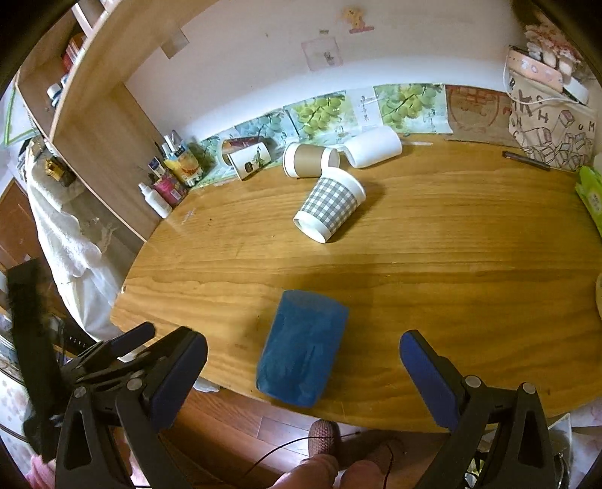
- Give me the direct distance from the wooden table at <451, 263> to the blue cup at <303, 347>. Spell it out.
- Nineteen centimetres.
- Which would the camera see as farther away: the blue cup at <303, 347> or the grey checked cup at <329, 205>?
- The grey checked cup.
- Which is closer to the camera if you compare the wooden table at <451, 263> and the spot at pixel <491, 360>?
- The spot at pixel <491, 360>.
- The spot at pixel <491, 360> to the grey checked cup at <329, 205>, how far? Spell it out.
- Twenty-five centimetres.
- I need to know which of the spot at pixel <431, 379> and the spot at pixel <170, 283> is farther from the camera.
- The spot at pixel <170, 283>.
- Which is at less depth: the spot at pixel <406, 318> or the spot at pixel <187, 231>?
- The spot at pixel <406, 318>.
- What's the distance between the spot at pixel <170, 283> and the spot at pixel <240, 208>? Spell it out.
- Twenty-one centimetres.
